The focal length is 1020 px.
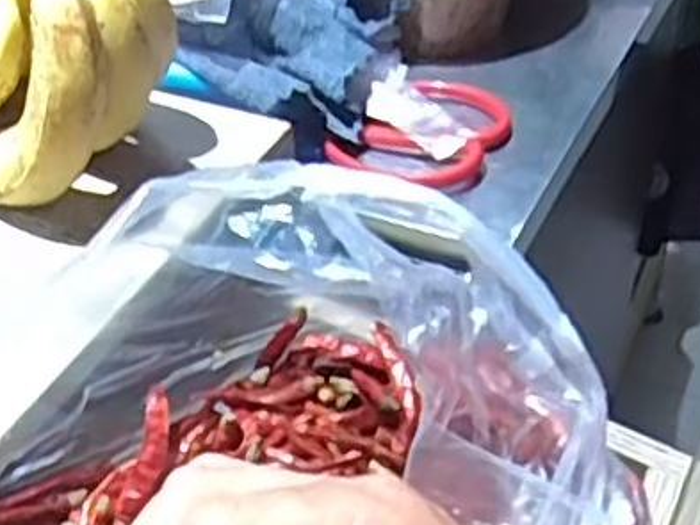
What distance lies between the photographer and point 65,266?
1.417ft

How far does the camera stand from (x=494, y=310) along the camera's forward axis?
0.296m

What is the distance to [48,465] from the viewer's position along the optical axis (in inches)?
14.91

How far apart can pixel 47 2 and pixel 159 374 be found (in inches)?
6.11

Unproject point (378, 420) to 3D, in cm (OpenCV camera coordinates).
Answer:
(1.0, 5.8, 38.2)

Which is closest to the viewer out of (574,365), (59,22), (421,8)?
(574,365)

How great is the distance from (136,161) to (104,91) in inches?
3.00

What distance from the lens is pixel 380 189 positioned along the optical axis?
285mm

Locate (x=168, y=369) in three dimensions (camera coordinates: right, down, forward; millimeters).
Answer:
(-69, 41, 386)

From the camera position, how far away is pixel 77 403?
0.373 meters

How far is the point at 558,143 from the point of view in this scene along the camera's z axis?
0.578m

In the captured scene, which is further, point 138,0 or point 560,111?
point 560,111

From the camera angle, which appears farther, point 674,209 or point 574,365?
point 674,209

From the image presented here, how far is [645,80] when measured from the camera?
99.2cm

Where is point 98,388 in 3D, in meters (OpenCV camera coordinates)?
(-0.095, 0.048, 0.378)

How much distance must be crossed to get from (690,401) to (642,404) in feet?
0.216

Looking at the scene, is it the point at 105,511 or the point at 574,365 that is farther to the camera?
the point at 105,511

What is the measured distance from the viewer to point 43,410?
1.193 ft

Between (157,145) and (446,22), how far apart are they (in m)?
0.218

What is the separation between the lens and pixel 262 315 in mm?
390

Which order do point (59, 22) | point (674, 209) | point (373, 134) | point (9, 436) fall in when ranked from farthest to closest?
point (674, 209)
point (373, 134)
point (59, 22)
point (9, 436)

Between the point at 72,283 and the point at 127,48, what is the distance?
0.101m

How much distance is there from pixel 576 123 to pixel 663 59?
0.433 meters
